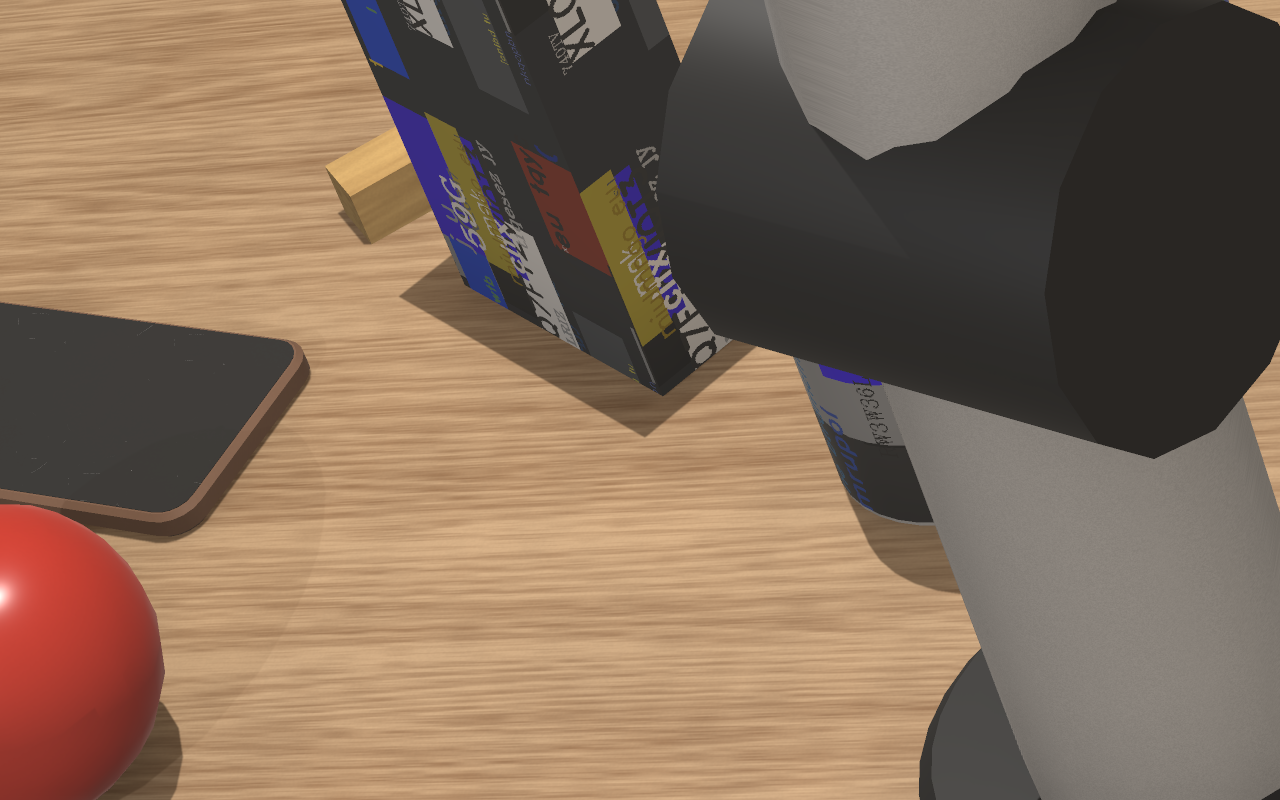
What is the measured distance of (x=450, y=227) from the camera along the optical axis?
1412 millimetres

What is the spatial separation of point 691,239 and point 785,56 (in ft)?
0.157

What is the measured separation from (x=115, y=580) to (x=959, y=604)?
20.2 cm

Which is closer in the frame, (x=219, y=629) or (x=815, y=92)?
(x=815, y=92)

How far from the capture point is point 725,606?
130.4 centimetres

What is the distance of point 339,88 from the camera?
1.517 meters

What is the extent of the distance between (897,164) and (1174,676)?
0.145 metres

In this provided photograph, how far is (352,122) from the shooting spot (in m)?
1.503

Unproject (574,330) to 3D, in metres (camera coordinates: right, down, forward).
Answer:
(-0.017, -0.018, 1.389)

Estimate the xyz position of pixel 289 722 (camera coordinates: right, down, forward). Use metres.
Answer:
(-0.086, 0.079, 1.322)

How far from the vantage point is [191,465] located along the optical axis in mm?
1396

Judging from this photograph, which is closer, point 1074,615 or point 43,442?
point 1074,615

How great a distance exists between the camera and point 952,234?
1.033 m

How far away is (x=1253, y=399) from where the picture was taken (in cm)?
130.1

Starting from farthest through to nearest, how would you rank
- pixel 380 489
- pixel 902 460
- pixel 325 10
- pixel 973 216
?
pixel 325 10 > pixel 380 489 > pixel 902 460 > pixel 973 216

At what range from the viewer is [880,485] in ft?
4.248

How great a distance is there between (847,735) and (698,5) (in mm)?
303
